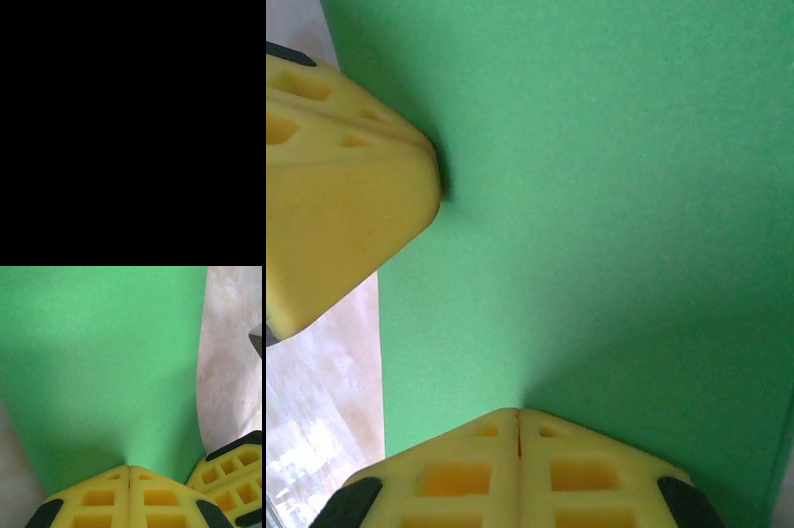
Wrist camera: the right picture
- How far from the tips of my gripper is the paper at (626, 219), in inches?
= 2.1
